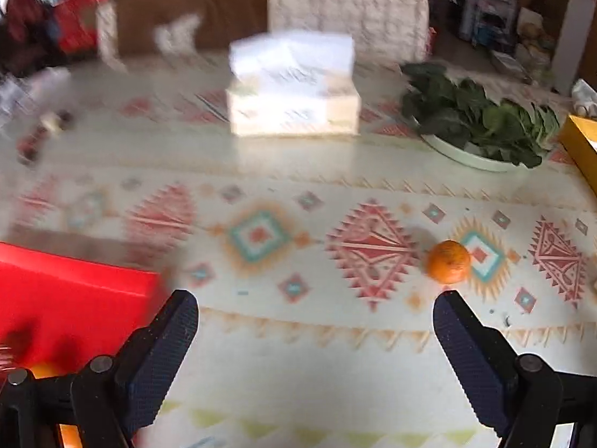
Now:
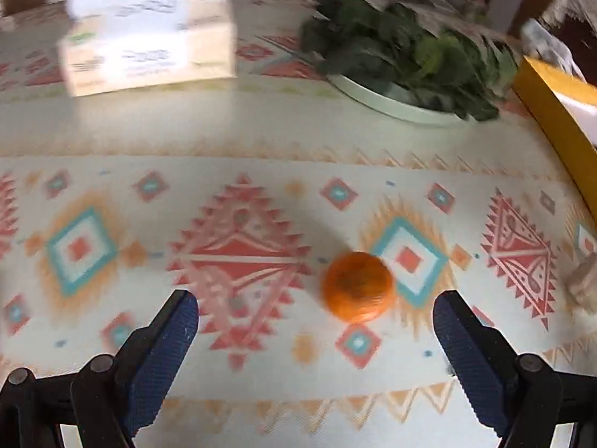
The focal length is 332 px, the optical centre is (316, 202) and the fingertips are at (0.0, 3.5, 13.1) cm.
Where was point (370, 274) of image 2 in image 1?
[457, 252]
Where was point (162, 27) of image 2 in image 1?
[309, 93]
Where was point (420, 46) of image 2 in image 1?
[486, 113]
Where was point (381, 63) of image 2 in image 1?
[460, 127]
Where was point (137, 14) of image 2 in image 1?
[289, 82]
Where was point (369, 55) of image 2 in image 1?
[452, 121]
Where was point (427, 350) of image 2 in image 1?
[491, 309]
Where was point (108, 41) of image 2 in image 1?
[269, 99]
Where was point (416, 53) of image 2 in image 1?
[483, 118]
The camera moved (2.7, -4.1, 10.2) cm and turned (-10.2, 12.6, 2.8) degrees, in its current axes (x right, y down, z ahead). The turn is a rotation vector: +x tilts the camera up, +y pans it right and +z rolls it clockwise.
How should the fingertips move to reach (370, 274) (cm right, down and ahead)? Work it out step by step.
Match in image 1: (457, 252)
Lens distortion: small
Without the rotation = (457, 252) rotated by (10.2, -12.6, -2.8) degrees = (377, 186)
Disparity in y = 186 − 274 = -88 px
Pixels from centre = 186 − 202 = -16 px
Depth = (focal length × move down − pixels from centre × move ahead) / disparity = (332 × (-4.1) − (-16) × 10.2) / (-88) = (-1361.2 − (-163.2)) / (-88) = -1198 / (-88) = 13.6 cm
Right of the camera = (x − centre x) × depth / focal length = (370 − 316) × 13.6 / 332 = 2.2 cm
Down from the camera = (y − centre y) × depth / focal length = (274 − 202) × 13.6 / 332 = 2.9 cm
Offset = (right, down, depth) − fingertips = (2.2, 2.9, 13.6) − (0.0, 3.5, 13.1) = (2.2, -0.6, 0.5) cm
Between the fingers? maybe
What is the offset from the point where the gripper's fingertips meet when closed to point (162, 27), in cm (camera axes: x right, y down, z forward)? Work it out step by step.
Match in image 1: (309, 93)
Lens distortion: too large to triangulate
Estimated depth ≈ 19.7 cm
Right of the camera ≈ -11.1 cm
Down from the camera ≈ -12.6 cm
Offset = (right, down, depth) − fingertips = (-11.1, -12.6, 19.7) − (0.0, 3.5, 13.1) = (-11.1, -16.1, 6.6) cm
Between the fingers? no
